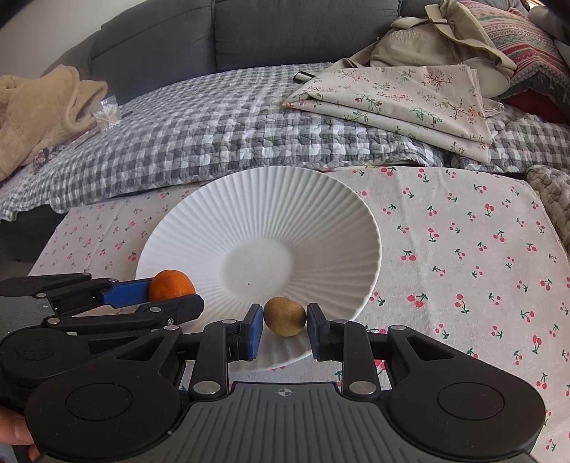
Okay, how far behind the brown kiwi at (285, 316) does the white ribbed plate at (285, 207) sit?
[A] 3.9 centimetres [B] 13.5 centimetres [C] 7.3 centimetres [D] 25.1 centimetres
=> B
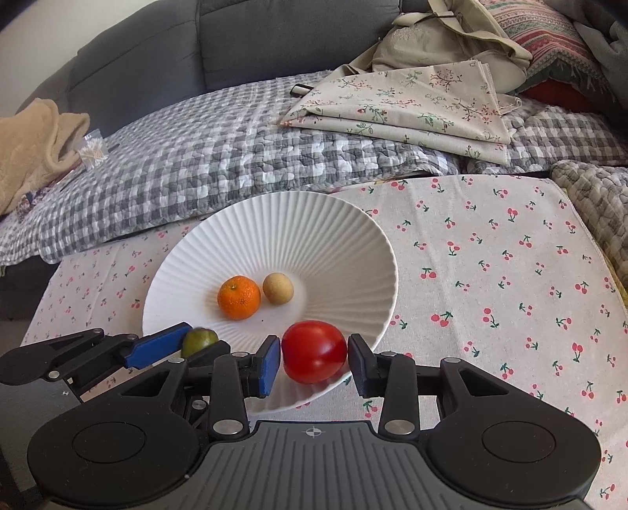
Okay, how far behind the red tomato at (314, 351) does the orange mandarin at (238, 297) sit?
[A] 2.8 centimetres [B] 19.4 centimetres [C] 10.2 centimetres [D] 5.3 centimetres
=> C
